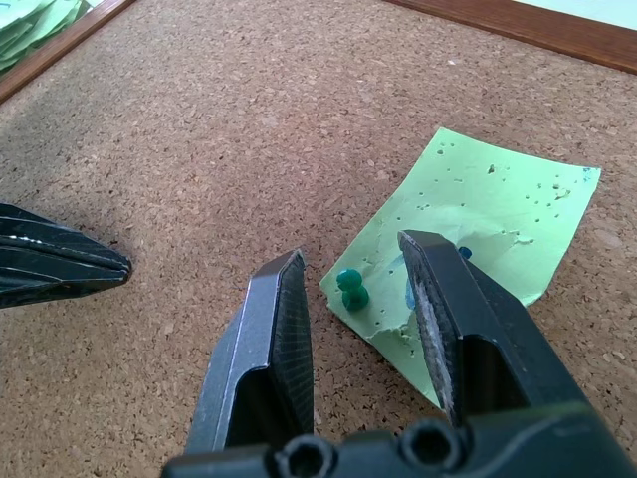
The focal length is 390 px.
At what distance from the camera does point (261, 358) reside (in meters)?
0.063

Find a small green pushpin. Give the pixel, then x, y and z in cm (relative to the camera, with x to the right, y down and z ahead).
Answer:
(350, 290), at (1.0, 1.4, 10.9)

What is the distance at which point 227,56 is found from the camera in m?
0.186

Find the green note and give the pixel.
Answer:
(487, 214)

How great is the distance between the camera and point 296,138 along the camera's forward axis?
15.1 centimetres

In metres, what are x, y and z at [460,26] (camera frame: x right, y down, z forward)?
(0.061, -0.090, 0.163)

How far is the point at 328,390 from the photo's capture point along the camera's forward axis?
0.106 meters

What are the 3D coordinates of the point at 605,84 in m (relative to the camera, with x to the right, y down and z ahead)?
(0.101, -0.054, 0.134)

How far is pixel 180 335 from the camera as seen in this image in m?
0.123

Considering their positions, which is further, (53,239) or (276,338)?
(53,239)

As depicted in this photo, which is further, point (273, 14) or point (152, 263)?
point (273, 14)

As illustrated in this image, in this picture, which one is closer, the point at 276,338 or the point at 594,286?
the point at 276,338

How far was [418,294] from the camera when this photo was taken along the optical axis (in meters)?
0.085

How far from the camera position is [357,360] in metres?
0.108

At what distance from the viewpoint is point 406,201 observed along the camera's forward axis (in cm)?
12.7

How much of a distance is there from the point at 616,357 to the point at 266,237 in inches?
4.06

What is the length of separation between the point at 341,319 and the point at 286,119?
3.38 inches

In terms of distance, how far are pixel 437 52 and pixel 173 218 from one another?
12.4 cm
